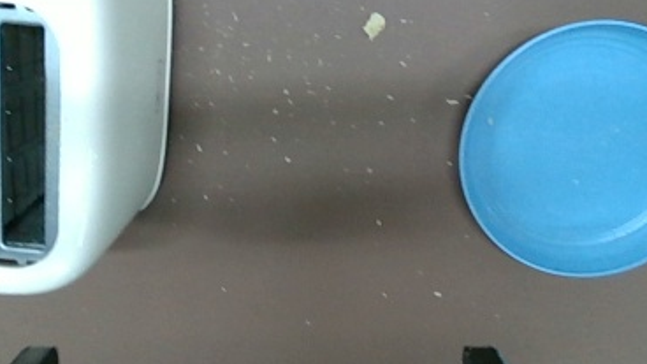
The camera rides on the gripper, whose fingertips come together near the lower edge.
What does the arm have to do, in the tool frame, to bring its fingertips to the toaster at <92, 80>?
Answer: Move 4.2 inches to the left, 2.3 inches up and 8.3 inches forward.
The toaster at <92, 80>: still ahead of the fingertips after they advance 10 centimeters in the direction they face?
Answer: Yep
